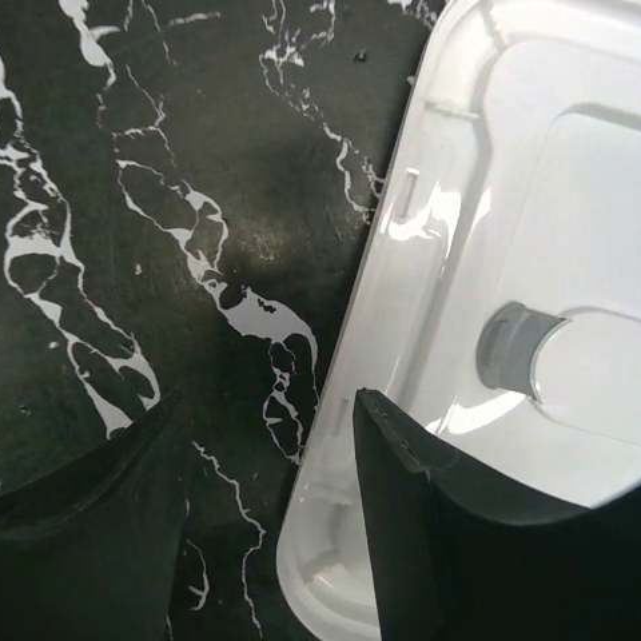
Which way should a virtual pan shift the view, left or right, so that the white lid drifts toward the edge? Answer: Left.
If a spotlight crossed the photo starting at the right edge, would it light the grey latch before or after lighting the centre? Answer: Before.
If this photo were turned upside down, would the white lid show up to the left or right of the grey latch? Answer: Left.
